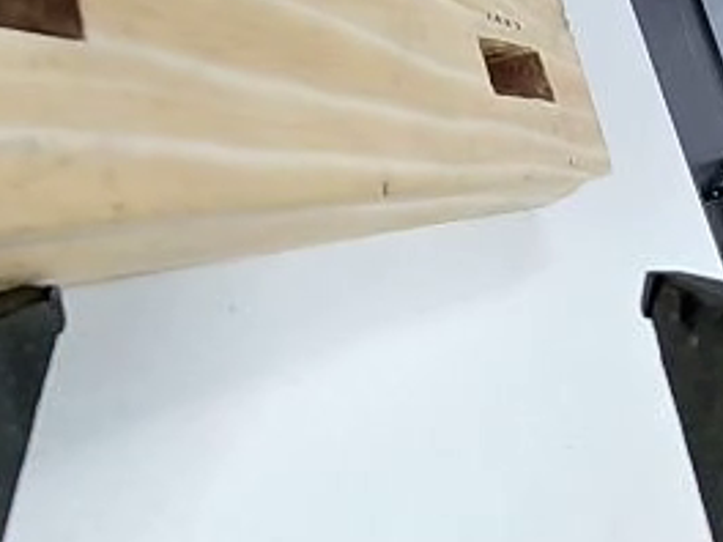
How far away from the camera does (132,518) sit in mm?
107

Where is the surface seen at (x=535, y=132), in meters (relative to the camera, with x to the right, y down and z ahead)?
(0.039, -0.031, 0.185)

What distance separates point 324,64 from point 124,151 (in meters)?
0.042

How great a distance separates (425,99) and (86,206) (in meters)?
0.076

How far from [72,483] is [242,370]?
31mm

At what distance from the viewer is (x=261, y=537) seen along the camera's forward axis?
12.3cm

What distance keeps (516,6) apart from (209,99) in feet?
0.401

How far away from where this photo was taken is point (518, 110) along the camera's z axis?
7.06 inches

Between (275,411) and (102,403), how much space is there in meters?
0.031

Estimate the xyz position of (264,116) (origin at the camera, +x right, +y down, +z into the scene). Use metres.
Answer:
(-0.012, -0.019, 0.100)

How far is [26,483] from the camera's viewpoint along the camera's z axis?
9.7 centimetres

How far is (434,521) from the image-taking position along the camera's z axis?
15.6 cm

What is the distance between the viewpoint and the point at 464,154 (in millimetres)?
149

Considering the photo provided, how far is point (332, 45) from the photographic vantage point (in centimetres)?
11.7

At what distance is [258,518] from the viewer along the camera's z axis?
0.123 m

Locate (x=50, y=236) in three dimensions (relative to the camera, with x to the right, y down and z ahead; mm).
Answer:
(-28, -3, 76)

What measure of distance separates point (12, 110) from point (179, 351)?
5.2cm

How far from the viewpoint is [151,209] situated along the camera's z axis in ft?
0.270
